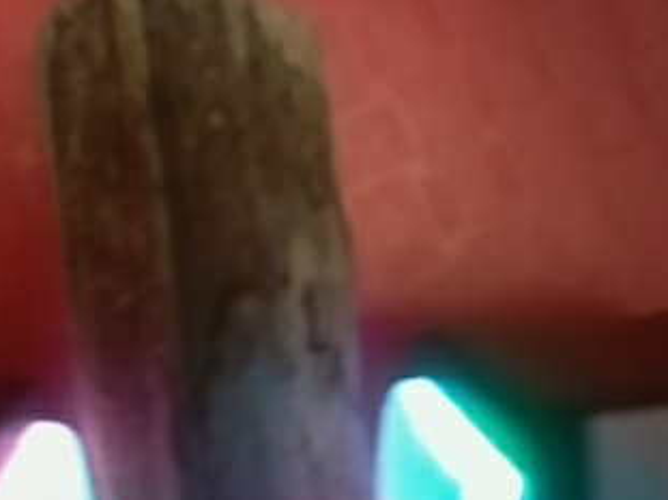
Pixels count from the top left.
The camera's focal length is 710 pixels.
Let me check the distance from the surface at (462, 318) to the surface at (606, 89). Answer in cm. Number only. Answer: 2.7
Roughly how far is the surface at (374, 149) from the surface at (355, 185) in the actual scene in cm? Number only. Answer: 0.4
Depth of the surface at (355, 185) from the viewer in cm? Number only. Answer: 6.8
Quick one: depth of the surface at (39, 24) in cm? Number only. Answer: 6.0
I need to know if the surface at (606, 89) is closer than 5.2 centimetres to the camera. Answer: No
